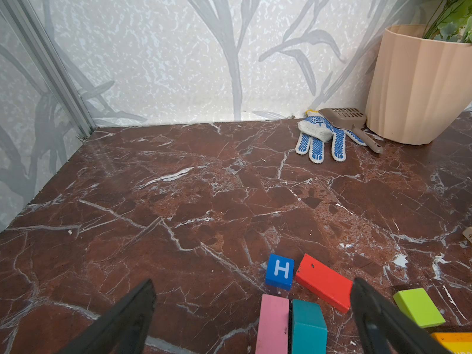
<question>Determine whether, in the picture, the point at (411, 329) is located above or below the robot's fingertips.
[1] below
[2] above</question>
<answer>[1]</answer>
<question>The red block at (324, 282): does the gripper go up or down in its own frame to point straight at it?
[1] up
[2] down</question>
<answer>[2]</answer>
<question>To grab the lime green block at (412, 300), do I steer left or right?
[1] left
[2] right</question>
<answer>[2]</answer>
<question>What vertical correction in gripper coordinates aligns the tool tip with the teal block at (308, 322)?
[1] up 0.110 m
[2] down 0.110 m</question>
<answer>[2]</answer>
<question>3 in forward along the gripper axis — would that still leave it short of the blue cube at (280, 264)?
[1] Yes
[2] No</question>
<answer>[1]</answer>
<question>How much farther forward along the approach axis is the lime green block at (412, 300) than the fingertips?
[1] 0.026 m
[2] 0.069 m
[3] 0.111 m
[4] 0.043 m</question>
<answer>[2]</answer>
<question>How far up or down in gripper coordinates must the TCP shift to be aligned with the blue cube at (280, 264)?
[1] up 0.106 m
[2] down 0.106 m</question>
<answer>[2]</answer>
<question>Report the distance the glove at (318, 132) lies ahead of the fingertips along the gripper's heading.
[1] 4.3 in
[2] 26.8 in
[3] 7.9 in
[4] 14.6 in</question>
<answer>[4]</answer>
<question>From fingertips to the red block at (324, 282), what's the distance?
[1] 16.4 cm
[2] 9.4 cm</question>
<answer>[1]</answer>
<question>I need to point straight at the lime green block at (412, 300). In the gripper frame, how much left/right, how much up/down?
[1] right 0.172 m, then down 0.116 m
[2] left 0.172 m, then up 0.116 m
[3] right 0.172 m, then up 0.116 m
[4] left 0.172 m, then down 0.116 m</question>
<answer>[1]</answer>
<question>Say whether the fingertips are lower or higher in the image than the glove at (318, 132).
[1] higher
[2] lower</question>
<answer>[2]</answer>
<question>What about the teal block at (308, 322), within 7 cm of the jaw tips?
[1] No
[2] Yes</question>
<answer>[1]</answer>
